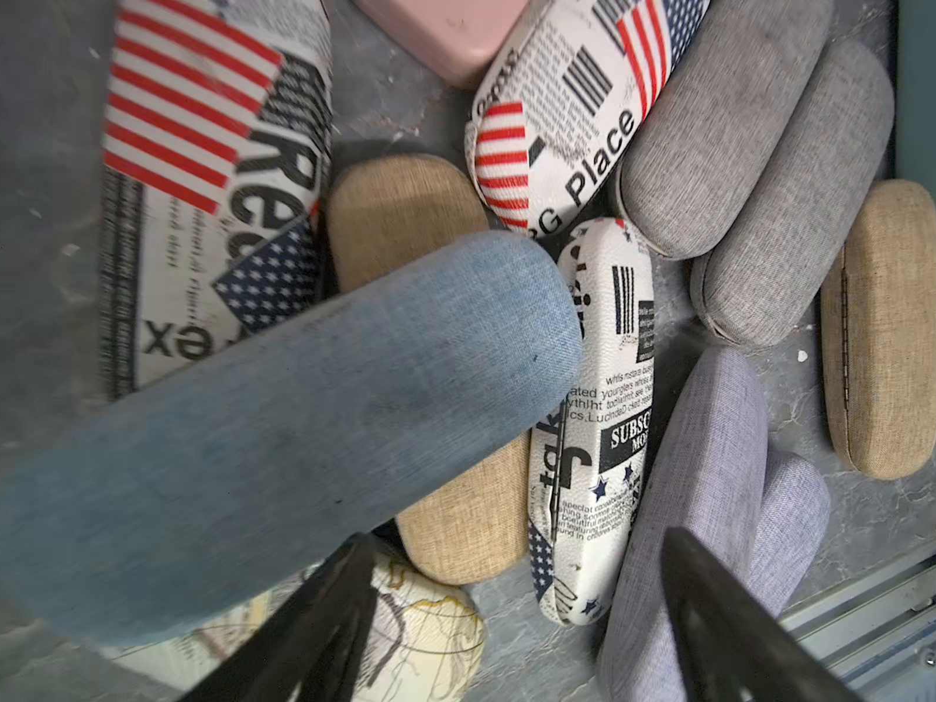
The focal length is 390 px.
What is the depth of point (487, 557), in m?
0.160
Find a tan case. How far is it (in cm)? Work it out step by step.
Pixel: (885, 284)
Opposite edges: (883, 182), (883, 479)
Span in the image = 479 − 182 = 297 px
Real span ≈ 15.5 cm
Distance = focal length × real span ÷ span in the image = 390 × 15.5 ÷ 297 = 20.4 cm
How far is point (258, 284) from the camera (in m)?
0.124
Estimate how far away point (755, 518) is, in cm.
18.3
